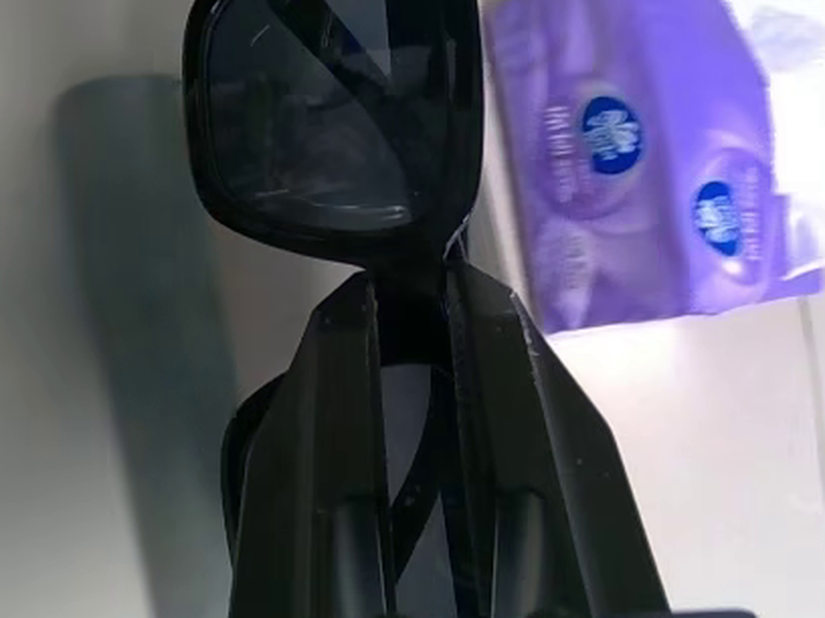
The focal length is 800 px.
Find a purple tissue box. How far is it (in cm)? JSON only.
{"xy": [633, 83], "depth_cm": 24.0}
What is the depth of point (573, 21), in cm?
25.5
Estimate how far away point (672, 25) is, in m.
0.240
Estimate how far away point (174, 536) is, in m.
0.178
